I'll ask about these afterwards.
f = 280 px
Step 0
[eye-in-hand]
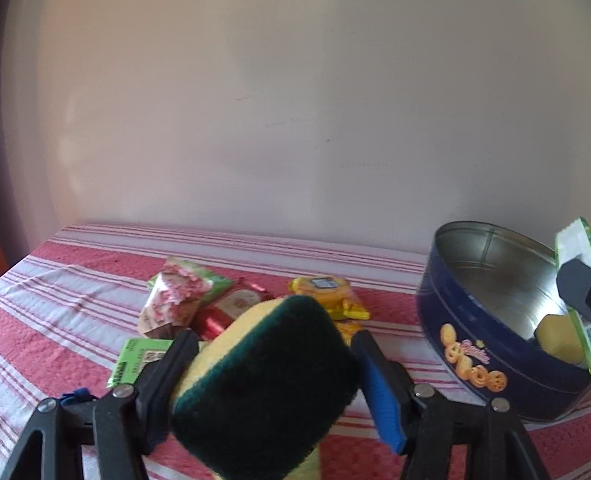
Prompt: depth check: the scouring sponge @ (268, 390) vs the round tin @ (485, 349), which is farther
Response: Looks like the round tin.

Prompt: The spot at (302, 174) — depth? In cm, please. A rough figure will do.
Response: It's roughly 36 centimeters from the lens.

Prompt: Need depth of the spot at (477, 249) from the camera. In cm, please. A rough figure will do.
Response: 34 centimeters from the camera.

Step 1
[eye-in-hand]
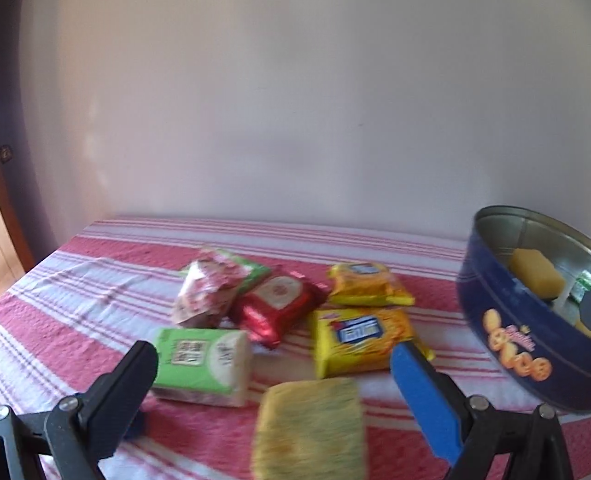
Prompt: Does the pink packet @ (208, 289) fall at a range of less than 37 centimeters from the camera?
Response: Yes.

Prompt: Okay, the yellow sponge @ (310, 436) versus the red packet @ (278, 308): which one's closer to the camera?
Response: I'd say the yellow sponge.

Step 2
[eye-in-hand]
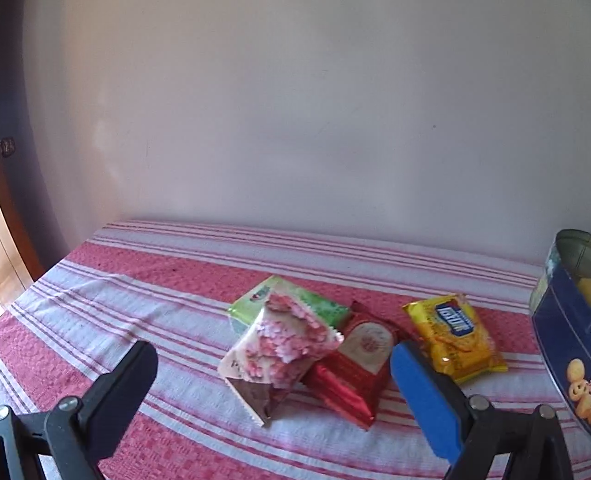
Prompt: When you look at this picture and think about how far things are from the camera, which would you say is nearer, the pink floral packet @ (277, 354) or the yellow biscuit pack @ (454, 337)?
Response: The pink floral packet is the nearer one.

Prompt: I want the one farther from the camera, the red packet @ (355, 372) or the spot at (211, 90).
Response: That would be the spot at (211, 90).

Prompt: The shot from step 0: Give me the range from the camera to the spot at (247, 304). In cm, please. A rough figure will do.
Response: I'd estimate 22 centimeters.

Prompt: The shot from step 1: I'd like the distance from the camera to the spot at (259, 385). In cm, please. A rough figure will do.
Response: I'd estimate 17 centimeters.

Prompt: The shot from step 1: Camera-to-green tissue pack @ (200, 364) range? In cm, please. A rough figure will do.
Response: It's 15 centimeters away.

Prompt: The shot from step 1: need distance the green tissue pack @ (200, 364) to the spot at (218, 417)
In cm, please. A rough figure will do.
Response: 4 centimeters or so.

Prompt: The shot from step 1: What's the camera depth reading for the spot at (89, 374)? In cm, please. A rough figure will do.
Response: Its depth is about 16 centimeters.

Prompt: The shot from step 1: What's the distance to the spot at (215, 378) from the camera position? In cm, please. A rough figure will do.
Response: Approximately 14 centimeters.

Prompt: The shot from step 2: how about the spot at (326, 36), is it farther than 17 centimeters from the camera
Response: Yes.

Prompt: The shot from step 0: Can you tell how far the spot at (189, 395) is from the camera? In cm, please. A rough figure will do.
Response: The depth is 7 centimeters.

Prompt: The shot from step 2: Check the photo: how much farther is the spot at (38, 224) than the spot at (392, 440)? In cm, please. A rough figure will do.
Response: The spot at (38, 224) is 42 centimeters farther back.

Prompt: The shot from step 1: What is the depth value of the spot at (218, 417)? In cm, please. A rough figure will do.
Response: I'd say 14 centimeters.

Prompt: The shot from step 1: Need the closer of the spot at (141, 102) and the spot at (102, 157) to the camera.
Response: The spot at (141, 102), I think.

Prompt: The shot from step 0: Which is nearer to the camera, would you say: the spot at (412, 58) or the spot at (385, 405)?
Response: The spot at (385, 405) is closer to the camera.

